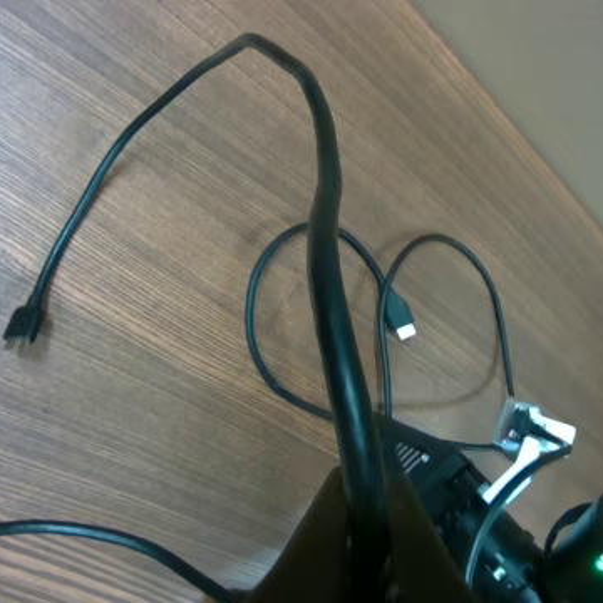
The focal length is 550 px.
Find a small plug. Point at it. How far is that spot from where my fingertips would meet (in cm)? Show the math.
Where the fingertips would meet: pixel (367, 495), depth ≈ 9.5 cm
Small plug: pixel (27, 319), depth ≈ 31.3 cm
Ahead = object depth - fingertip depth = 31.3 - 9.5 = 21.8 cm
Right of the fingertips ≈ -20.0 cm
Down from the fingertips ≈ -2.4 cm
Distance = √(ahead² + right² + down²) = √(21.8² + (-20.0)² + (-2.4)²) = 29.7 cm
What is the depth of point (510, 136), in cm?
56.5
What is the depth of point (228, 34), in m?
0.395
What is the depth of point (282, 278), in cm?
41.1
